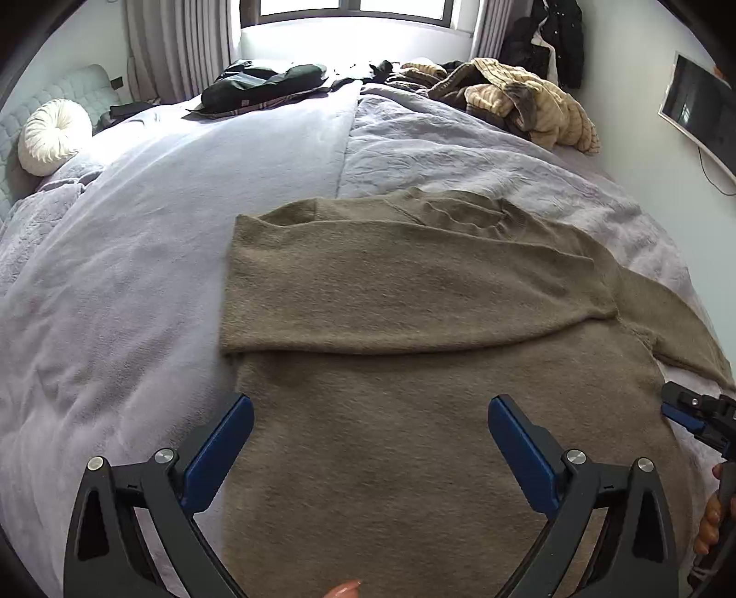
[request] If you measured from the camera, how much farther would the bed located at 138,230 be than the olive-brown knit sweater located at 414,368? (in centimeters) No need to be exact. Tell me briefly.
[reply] It's 5 cm deeper.
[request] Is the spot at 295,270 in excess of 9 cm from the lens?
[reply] yes
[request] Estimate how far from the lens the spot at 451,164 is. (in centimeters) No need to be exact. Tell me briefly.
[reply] Depth: 36 cm.
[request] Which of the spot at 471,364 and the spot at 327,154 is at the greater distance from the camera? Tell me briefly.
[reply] The spot at 327,154 is the more distant one.
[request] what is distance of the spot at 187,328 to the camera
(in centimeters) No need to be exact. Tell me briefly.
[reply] Maybe 20 cm.
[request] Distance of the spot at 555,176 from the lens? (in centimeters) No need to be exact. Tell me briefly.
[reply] Roughly 37 cm from the viewpoint.
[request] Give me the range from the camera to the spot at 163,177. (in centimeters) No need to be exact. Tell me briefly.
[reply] Depth: 30 cm.
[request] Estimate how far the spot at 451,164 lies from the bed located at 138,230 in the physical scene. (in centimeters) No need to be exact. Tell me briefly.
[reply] I get 42 cm.
